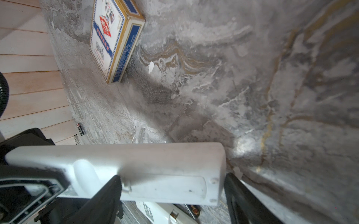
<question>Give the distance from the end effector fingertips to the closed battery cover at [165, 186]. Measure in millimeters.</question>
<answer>6 mm</answer>
